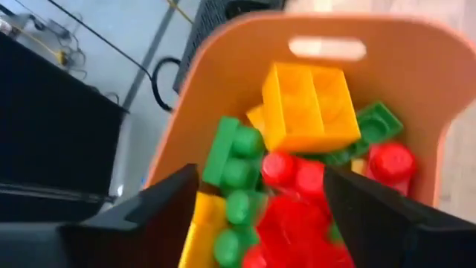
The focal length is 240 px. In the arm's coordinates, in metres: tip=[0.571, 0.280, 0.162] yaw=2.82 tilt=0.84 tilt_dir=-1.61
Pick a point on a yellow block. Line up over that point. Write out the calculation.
Yellow block: at (309, 120)
Where the gripper would land: (282, 202)
Error right in the picture ≈ 0.026 m
Error up in the picture ≈ 0.062 m
Picture right, in the arm's axes = (cos(yaw), sin(yaw)) = (cos(2.82), sin(2.82)) = (-0.949, 0.316)
Picture up, in the arm's axes = (-sin(yaw), cos(yaw)) = (-0.316, -0.949)
Move = error right × picture right + error up × picture up = 0.026 × (-0.949, 0.316) + 0.062 × (-0.316, -0.949) = (-0.044, -0.051) m
Target = tip + move = (0.571, 0.280) + (-0.044, -0.051) = (0.527, 0.229) m
Length of the move = √((-0.044)² + (-0.051)²) = 0.067 m
Lined up to begin with (within 0.02 m)? 0.067 ≥ 0.02, so no
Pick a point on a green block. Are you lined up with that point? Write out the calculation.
Green block: at (232, 172)
Where the gripper would land: (282, 202)
Error right in the picture ≈ -0.045 m
Error up in the picture ≈ 0.033 m
Picture right, in the arm's axes = (cos(yaw), sin(yaw)) = (cos(2.82), sin(2.82)) = (-0.949, 0.316)
Picture up, in the arm's axes = (-sin(yaw), cos(yaw)) = (-0.316, -0.949)
Move = error right × picture right + error up × picture up = -0.045 × (-0.949, 0.316) + 0.033 × (-0.316, -0.949) = (0.032, -0.046) m
Target = tip + move = (0.571, 0.280) + (0.032, -0.046) = (0.603, 0.234) m
Length of the move = √(0.032² + (-0.046)²) = 0.056 m
Lined up (within 0.02 m)? 0.056 ≥ 0.02, so no
